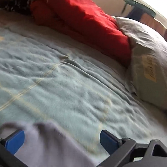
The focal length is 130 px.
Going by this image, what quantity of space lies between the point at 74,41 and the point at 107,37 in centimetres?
14.1

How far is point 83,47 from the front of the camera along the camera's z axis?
520 millimetres

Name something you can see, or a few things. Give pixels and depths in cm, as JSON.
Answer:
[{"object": "red quilt", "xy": [81, 15], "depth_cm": 51.8}, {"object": "garment", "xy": [45, 143], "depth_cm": 16.8}, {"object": "grey pillow", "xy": [156, 65], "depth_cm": 48.2}]

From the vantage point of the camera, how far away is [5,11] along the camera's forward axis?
546 millimetres

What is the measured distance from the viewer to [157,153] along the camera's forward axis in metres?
0.08

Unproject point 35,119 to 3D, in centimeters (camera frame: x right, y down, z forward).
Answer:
(-7.9, 6.0, 20.6)

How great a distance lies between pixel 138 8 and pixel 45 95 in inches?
65.02

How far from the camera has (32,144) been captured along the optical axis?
0.542 feet

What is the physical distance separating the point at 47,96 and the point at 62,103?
33 millimetres

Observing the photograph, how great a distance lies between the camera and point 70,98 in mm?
285

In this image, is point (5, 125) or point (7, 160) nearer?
point (7, 160)

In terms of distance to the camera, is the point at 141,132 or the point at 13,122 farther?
the point at 141,132

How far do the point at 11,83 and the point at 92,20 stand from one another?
432mm

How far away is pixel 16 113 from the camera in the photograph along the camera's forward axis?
7.78 inches

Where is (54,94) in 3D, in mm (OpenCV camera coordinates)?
(-60, 21, 273)

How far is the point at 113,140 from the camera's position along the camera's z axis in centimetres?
11.3

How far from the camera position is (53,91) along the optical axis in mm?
277

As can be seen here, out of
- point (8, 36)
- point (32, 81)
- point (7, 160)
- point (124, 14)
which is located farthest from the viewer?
point (124, 14)
